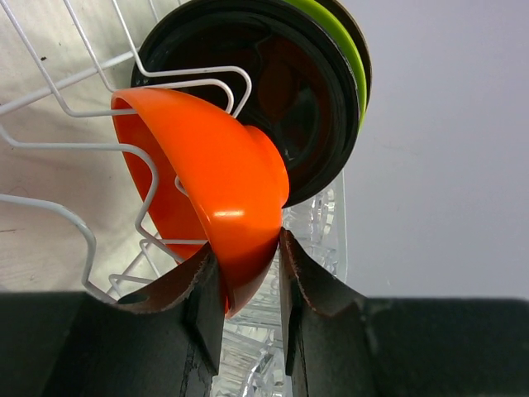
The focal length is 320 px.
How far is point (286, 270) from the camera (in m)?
0.100
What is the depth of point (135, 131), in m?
0.170
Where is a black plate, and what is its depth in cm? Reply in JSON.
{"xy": [303, 99], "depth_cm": 21.4}
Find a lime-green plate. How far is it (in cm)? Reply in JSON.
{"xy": [331, 21], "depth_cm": 19.4}
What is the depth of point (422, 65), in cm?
48.9
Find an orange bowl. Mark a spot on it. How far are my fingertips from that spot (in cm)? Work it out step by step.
Where the fingertips would meet: pixel (251, 254), depth ≈ 14.8 cm
Orange bowl: pixel (228, 165), depth ≈ 11.9 cm
Ahead = object depth − fingertip depth = 11.9 − 14.8 = -2.9 cm
Right of the fingertips ≈ -0.7 cm
Down from the fingertips ≈ -3.7 cm
Distance = √(ahead² + right² + down²) = √((-2.9)² + (-0.7)² + (-3.7)²) = 4.8 cm
